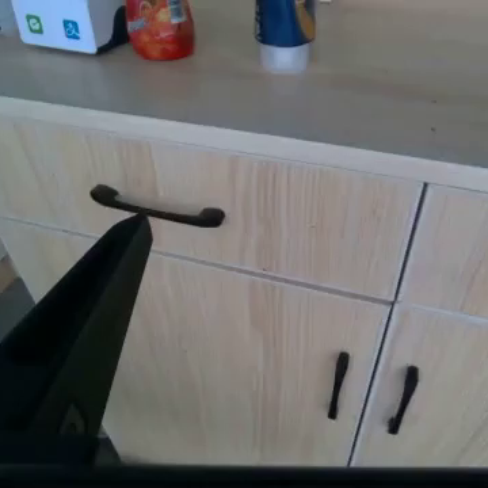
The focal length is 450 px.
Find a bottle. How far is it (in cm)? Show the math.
Position in the image: (161, 27)
Edge pixels: (129, 30), (194, 30)
Size in pixels = 194 - 129 = 65 px
True size ≈ 6.2 cm
Distance from the camera = focal length * true size / size in pixels = 450 * 6.2 / 65 = 42.9 cm
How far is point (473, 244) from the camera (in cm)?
38.7
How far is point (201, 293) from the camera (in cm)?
48.6
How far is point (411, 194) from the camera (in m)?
0.36
